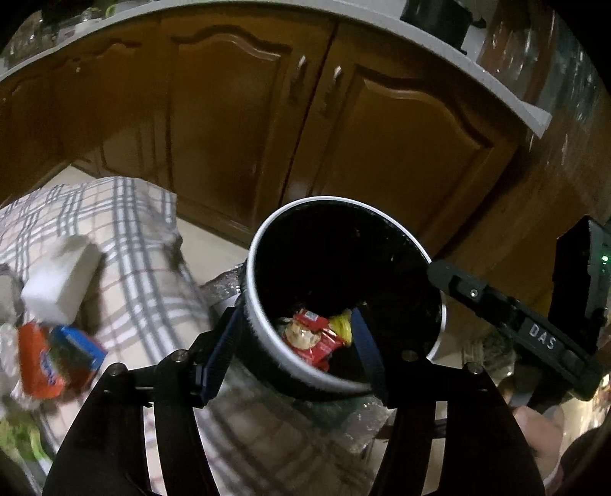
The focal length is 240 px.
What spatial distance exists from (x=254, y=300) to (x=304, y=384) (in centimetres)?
7.7

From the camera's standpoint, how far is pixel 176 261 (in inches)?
8.70

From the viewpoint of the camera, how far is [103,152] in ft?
2.256

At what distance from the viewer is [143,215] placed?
0.744 ft

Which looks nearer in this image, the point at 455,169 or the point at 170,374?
the point at 170,374

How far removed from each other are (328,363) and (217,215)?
610 mm

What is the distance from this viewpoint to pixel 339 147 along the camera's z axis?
1.548ft

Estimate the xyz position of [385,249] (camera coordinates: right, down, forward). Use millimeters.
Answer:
(114, -2, 279)

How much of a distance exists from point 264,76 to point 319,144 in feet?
0.645

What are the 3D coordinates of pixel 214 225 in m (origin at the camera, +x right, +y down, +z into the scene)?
(-0.283, -0.092, 0.800)

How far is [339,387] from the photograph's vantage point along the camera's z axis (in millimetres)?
143

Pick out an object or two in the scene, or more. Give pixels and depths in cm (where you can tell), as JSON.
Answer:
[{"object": "orange-blue packet", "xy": [47, 360]}, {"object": "yellow wrapper", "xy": [341, 324], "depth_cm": 29.3}, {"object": "white block", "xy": [61, 279]}, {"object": "red snack wrapper", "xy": [313, 338], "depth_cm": 28.7}, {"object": "checked cloth", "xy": [126, 229], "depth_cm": 19.2}, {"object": "white countertop", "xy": [477, 73]}]

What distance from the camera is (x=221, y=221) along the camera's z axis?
2.500 ft

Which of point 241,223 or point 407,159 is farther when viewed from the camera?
point 241,223

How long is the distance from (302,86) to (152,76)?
436 millimetres

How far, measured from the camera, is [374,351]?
81mm

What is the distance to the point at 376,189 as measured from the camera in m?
0.512

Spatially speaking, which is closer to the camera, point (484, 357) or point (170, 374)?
point (170, 374)
